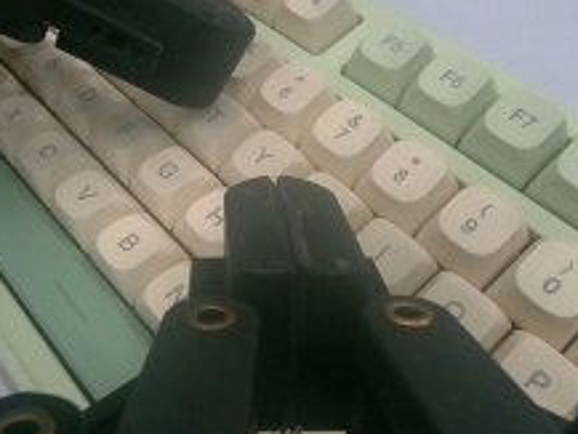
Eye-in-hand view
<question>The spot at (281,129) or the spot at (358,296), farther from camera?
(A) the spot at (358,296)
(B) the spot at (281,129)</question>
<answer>(B) the spot at (281,129)</answer>
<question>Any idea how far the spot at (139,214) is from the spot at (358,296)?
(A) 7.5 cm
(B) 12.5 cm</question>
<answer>(A) 7.5 cm</answer>
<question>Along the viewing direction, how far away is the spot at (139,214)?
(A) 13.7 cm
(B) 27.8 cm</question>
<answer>(A) 13.7 cm</answer>
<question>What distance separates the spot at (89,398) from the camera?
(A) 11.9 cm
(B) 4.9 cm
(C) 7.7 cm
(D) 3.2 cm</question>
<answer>(A) 11.9 cm</answer>
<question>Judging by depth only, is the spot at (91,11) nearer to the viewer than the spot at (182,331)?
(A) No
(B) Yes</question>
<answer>(A) No</answer>
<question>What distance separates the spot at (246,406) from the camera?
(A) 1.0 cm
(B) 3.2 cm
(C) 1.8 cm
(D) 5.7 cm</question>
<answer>(D) 5.7 cm</answer>
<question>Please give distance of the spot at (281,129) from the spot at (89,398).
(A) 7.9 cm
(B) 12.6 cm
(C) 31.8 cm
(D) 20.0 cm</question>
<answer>(A) 7.9 cm</answer>
